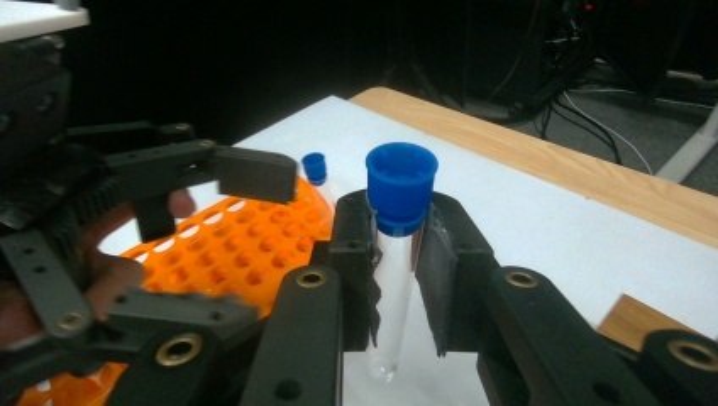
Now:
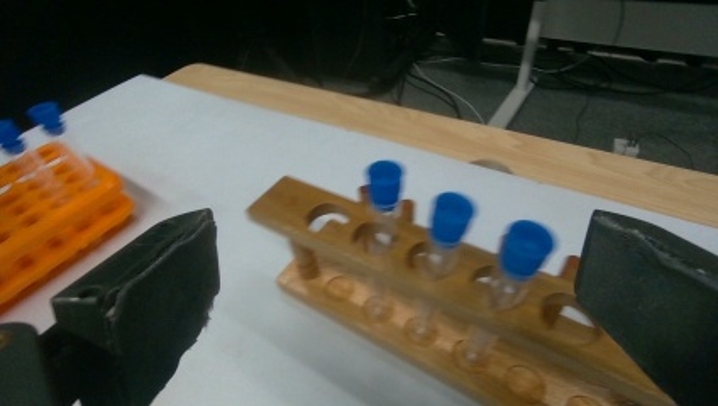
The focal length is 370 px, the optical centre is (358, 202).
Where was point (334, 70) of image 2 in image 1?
[478, 92]
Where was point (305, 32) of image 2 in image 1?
[456, 52]
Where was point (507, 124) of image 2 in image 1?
[683, 177]
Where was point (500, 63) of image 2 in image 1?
[678, 100]
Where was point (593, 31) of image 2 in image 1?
out of view
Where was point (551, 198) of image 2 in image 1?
out of view
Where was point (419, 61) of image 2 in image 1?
[570, 89]
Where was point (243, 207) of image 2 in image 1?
hidden
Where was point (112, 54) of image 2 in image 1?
[280, 63]
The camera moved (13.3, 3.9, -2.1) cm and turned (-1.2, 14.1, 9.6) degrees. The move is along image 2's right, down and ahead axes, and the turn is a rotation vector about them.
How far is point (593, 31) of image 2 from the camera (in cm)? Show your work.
Match in image 1: out of view, so can't triangulate
Depth ≈ 135.2 cm
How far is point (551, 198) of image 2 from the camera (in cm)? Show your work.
Match in image 1: out of view, so can't triangulate
Depth ≈ 30.6 cm
